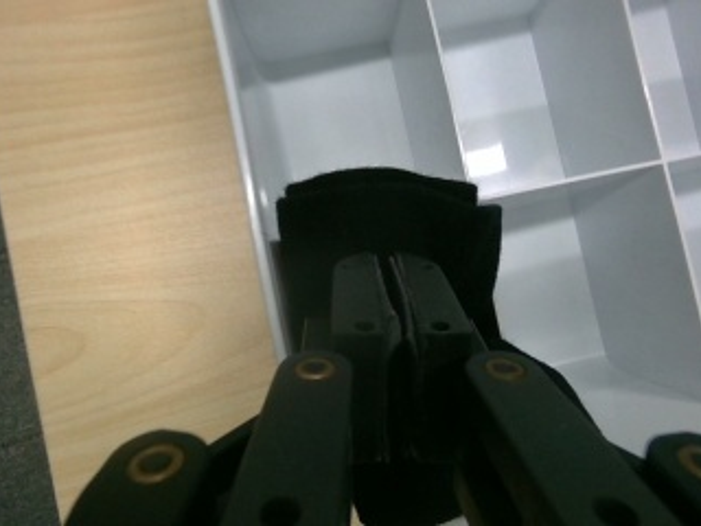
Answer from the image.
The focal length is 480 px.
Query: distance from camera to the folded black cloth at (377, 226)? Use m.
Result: 0.099
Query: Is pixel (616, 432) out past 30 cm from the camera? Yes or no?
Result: No.
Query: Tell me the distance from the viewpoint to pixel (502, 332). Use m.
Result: 0.197
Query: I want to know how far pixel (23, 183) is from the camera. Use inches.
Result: 7.2
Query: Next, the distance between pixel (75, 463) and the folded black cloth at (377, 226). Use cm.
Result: 16.5
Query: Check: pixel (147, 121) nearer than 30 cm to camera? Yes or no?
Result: Yes.
